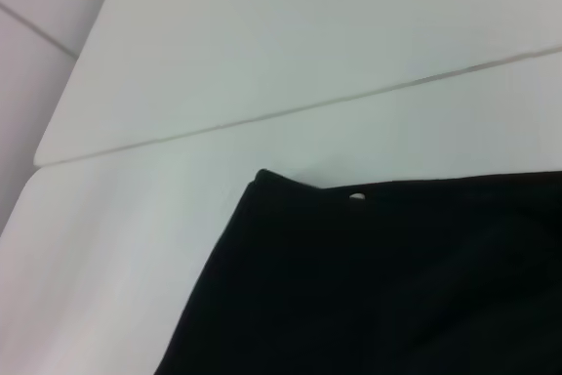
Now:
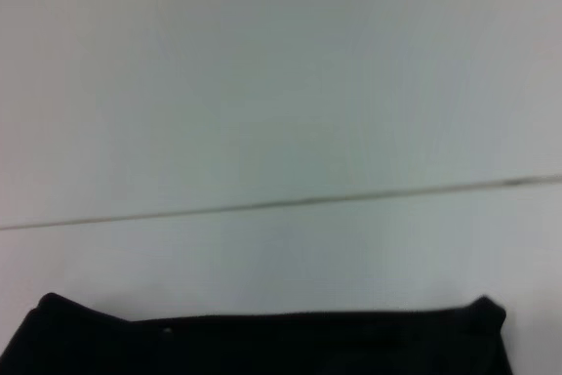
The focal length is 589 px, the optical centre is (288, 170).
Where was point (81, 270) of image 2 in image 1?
[276, 155]
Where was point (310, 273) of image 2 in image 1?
[484, 131]
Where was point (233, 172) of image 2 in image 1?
[397, 49]
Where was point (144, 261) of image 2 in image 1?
[328, 140]
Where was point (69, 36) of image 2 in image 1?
out of view
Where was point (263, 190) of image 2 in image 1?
[429, 62]
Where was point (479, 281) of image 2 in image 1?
out of view
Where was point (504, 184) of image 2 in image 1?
out of view
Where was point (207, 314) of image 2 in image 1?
[390, 178]
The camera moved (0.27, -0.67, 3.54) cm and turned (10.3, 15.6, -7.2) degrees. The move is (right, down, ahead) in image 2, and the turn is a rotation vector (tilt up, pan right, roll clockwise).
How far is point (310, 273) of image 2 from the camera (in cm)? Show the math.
Same point in image 1: (484, 131)
Lens distortion: small
Without the rotation = (484, 131) rotated by (-10.3, -15.6, 7.2) degrees = (314, 251)
Shift in y = 251 − 273 = -22 px
Pixels from centre = 251 − 170 = 81 px
Depth = (focal length × move down − pixels from centre × move ahead) / shift = (589 × (-0.67) − 81 × 3.54) / (-22) = (-394.63 − 286.74) / (-22) = -681.37 / (-22) = 31.0 cm
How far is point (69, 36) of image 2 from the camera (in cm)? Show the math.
Same point in image 1: out of view, so can't triangulate
Depth ≈ 63.1 cm
